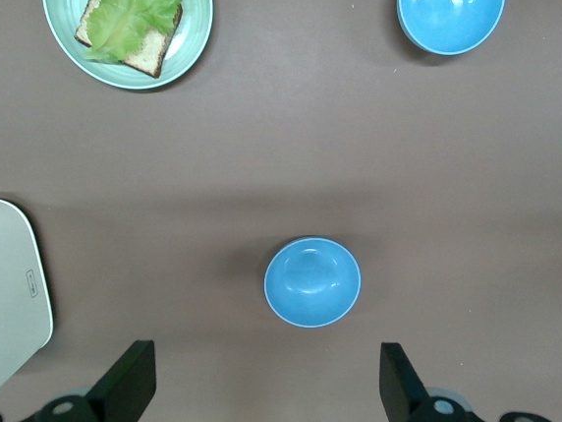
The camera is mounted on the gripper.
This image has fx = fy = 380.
Question: Estimate the distance between the camera and the surface at 437,104.
A: 52.5cm
B: 82.7cm
Answer: A: 52.5cm

Question: I'd like to know the distance between the surface at 138,223 and the surface at 437,104.
A: 74.6cm
B: 45.7cm
Answer: B: 45.7cm

Question: What's the depth to the surface at 150,143?
A: 90.1cm
B: 155.1cm
C: 52.3cm
Answer: C: 52.3cm

Question: Need depth of the surface at 138,223 from the camera.
A: 55.0cm
B: 29.8cm
Answer: A: 55.0cm

Question: does the surface at 259,125 sit further than 40cm away from the lens
A: No
B: Yes
Answer: B: Yes

